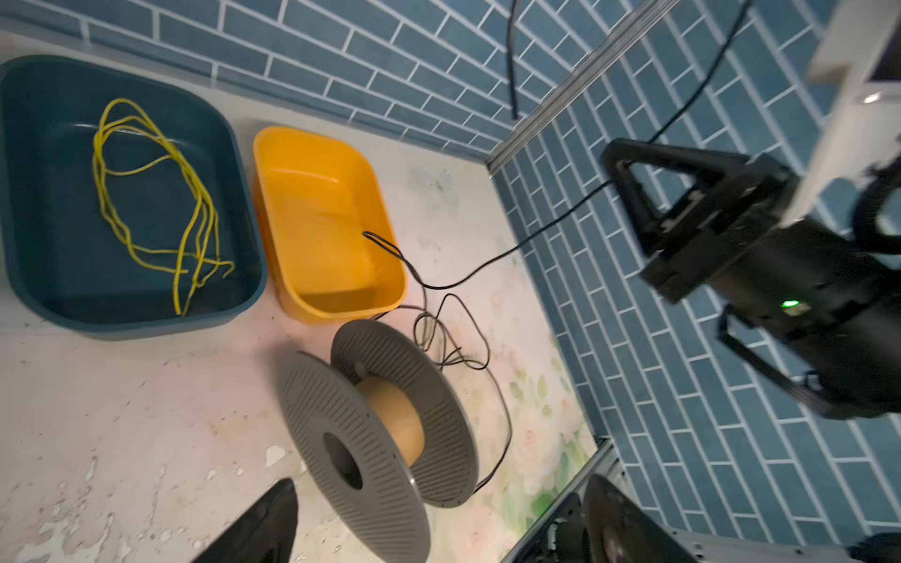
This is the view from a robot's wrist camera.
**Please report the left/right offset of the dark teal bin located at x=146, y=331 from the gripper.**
Left 24 centimetres

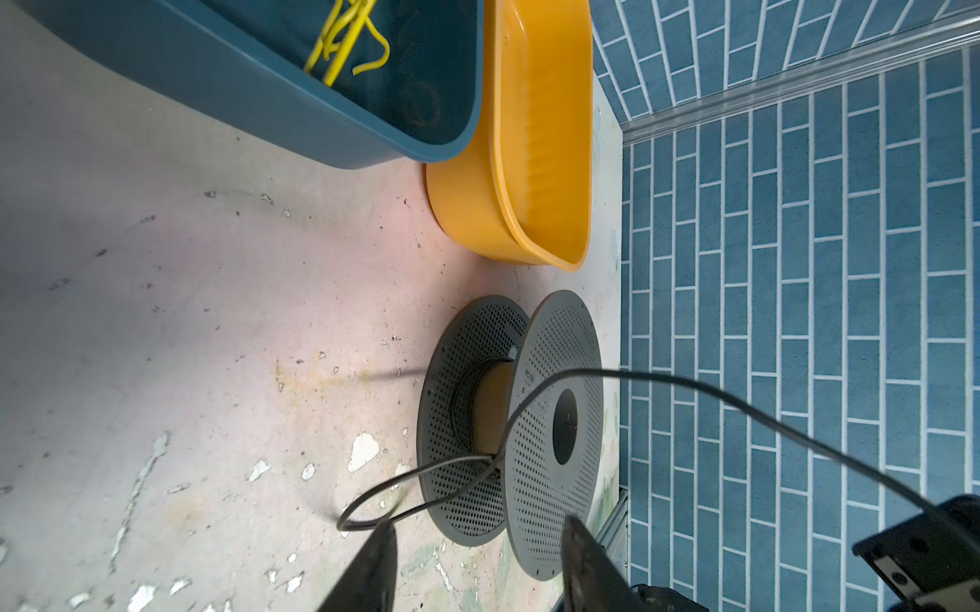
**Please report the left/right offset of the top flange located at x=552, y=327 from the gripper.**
Right 6 centimetres

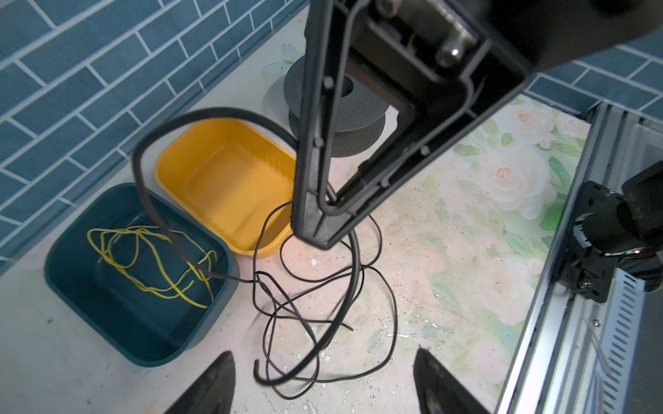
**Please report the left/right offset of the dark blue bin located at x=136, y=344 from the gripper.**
Left 24 centimetres

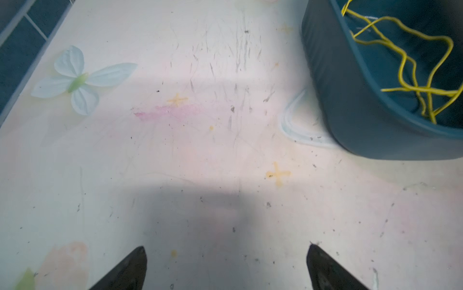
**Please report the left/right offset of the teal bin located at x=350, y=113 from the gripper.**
Right 11 centimetres

